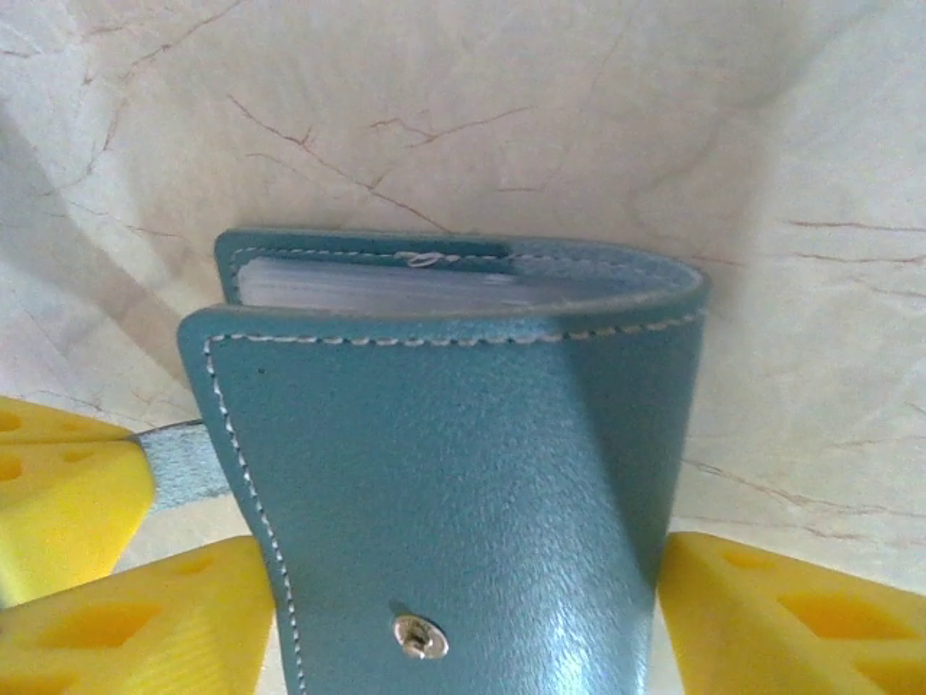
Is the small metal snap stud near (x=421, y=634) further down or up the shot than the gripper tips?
Down.
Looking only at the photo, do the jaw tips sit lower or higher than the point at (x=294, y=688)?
Higher.
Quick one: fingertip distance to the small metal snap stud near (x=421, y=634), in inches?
0.5 in.
